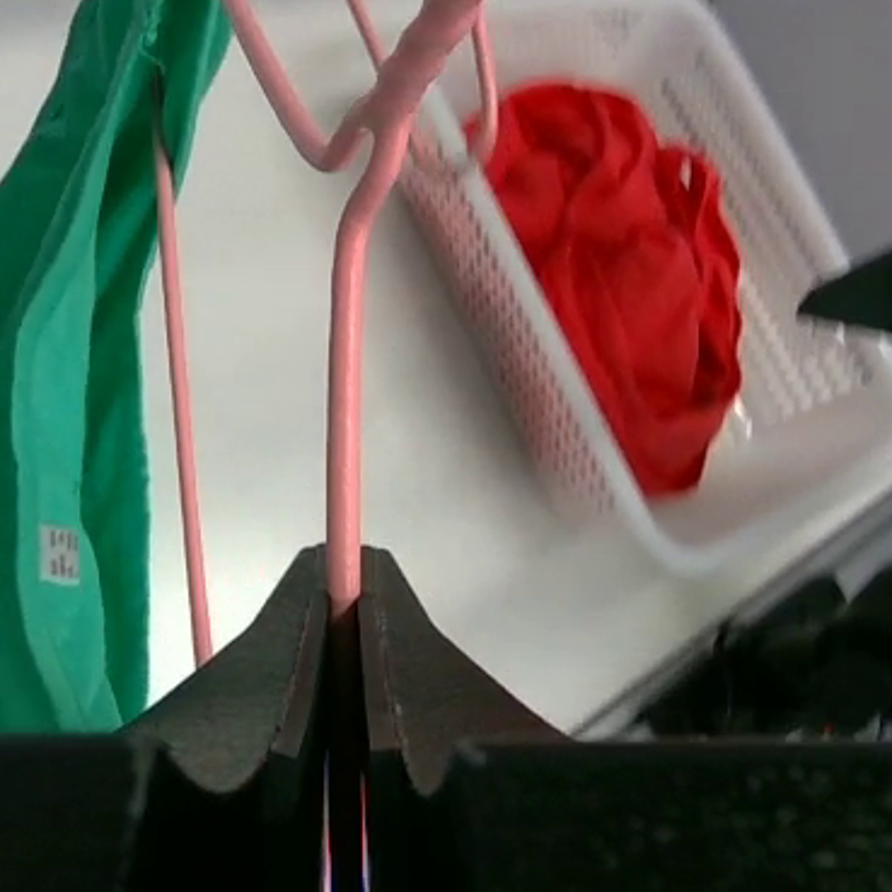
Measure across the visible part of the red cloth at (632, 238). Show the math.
Real span ≈ 23.4 cm
Edge pixels: (555, 83), (721, 418)
Apparent span = √((721 - 555)² + (418 - 83)²) = 374 px
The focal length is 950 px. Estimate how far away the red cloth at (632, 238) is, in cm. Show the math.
Depth = focal length · real span / apparent span = 950 · 23.4 / 374 = 59.4 cm
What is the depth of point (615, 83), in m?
0.671
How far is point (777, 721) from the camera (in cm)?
57.2
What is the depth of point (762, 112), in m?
0.630
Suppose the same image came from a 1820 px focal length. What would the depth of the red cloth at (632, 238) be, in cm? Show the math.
Depth = focal length · real span / apparent span = 1820 · 23.4 / 374 = 113.9 cm
